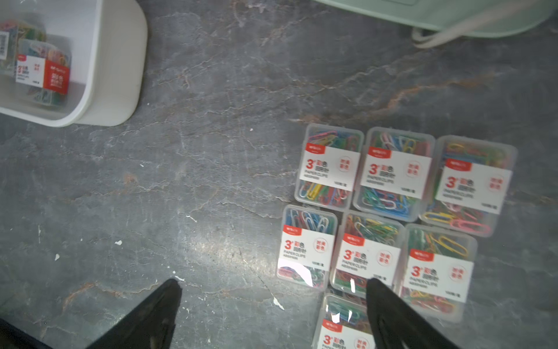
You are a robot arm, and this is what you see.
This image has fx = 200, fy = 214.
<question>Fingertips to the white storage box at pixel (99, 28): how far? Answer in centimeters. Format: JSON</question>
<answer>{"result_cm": 24.4}</answer>
